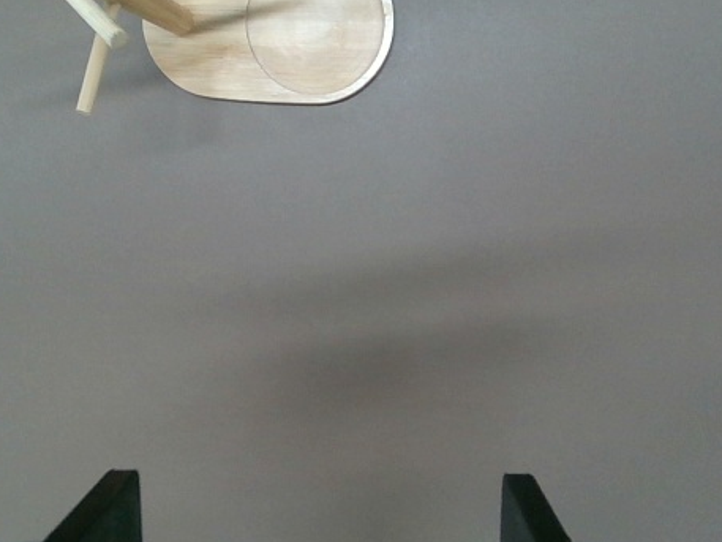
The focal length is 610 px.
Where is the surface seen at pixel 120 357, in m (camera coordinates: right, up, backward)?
(-0.236, -0.085, -0.604)

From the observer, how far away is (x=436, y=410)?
1.957 feet

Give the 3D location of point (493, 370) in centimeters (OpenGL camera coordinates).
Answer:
(12.6, -9.4, -58.4)

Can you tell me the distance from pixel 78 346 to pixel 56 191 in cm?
15.3

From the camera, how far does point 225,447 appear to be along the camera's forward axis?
0.619 meters

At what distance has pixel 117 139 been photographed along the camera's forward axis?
0.558 meters

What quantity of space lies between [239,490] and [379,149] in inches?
14.57

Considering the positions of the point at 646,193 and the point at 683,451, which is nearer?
the point at 646,193

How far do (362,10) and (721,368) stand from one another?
0.463 meters

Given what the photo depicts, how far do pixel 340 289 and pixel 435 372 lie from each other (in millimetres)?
120

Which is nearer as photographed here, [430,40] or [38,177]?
[430,40]

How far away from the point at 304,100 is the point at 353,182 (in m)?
0.084

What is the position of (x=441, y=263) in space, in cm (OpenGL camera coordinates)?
(7.4, 0.8, -56.5)

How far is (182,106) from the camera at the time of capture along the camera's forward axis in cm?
54.8

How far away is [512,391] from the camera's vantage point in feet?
1.928

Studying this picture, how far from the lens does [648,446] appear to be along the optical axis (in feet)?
1.941

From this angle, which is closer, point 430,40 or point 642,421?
point 430,40

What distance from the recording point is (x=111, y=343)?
1.973ft

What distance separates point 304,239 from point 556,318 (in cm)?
24.6

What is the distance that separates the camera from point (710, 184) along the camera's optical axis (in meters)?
0.535

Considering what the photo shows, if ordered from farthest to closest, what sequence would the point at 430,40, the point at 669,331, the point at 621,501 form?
the point at 621,501
the point at 669,331
the point at 430,40

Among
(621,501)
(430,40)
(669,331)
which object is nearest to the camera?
(430,40)

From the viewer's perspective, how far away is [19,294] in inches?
23.45
